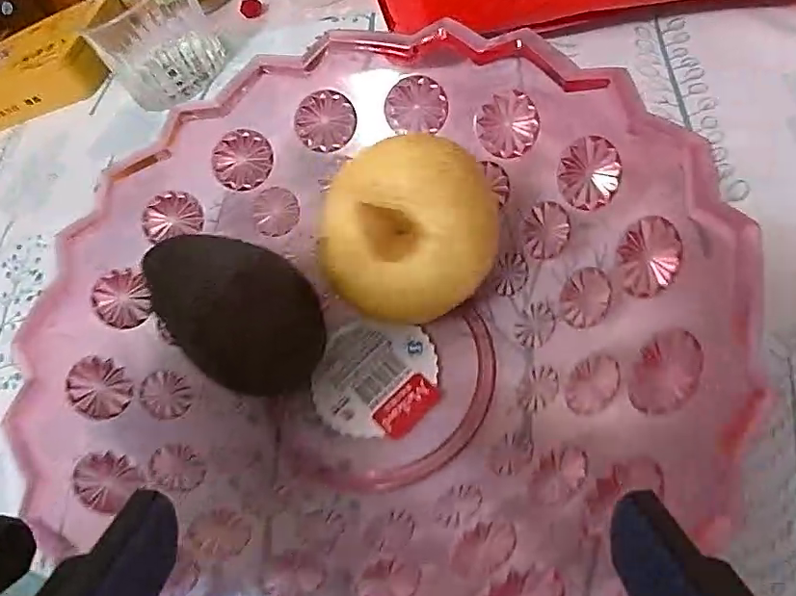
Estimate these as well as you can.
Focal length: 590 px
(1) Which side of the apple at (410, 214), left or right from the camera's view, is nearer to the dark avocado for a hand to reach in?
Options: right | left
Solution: left
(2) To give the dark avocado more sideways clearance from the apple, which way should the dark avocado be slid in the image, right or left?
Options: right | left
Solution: left
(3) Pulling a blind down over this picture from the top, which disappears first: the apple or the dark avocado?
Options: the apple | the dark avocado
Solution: the apple
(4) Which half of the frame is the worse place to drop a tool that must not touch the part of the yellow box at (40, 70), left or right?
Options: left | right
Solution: left
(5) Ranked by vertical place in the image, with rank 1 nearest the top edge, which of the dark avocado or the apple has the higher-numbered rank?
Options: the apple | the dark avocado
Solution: the dark avocado
